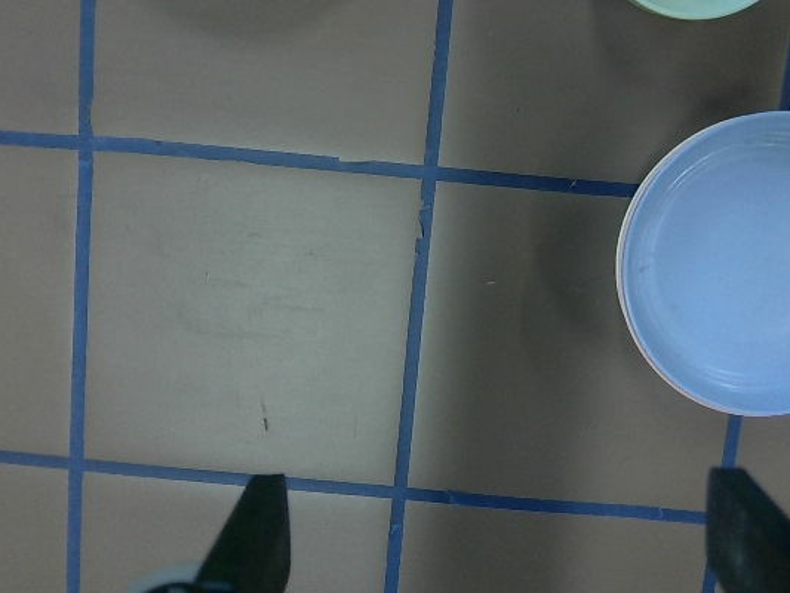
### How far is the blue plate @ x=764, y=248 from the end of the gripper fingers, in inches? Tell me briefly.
15.6in away.

